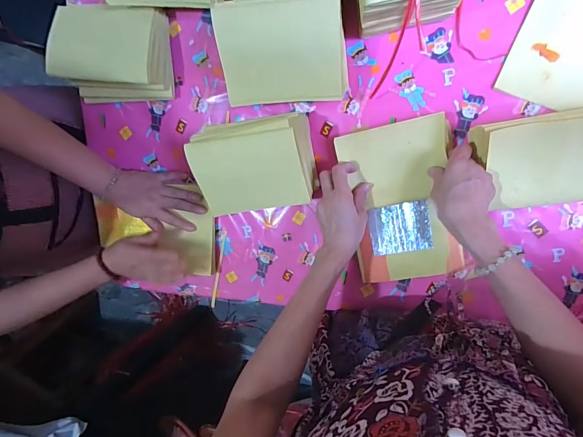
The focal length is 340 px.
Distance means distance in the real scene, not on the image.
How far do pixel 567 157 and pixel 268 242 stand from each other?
0.452m

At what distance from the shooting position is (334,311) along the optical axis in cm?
59.8

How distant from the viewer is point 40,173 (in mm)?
612

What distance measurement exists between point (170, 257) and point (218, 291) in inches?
5.05

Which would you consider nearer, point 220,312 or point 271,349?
point 271,349

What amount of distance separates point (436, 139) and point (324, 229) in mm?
204

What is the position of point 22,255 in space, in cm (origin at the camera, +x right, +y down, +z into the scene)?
(-45.2, 6.5, 61.5)

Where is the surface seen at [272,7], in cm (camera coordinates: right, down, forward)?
(-2.3, -27.6, 47.4)

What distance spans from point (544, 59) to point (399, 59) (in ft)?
0.633

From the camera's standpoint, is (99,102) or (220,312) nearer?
(99,102)

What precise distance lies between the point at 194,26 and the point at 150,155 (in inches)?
8.67

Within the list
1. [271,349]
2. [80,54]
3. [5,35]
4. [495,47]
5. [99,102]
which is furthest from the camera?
[5,35]

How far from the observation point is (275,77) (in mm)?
514

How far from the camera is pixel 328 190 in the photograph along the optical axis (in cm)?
49.7

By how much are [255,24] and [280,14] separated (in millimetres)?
36

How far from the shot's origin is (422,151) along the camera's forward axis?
1.614ft

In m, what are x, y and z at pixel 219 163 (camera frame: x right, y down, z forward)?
(-0.103, -0.078, 0.517)

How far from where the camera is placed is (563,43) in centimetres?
44.9

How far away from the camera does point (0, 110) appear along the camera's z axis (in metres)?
0.506

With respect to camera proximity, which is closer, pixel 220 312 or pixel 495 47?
pixel 495 47

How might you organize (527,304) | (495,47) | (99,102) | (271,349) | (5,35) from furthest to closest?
1. (5,35)
2. (99,102)
3. (495,47)
4. (271,349)
5. (527,304)

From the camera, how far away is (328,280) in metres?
0.451

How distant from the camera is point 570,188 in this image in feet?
1.399
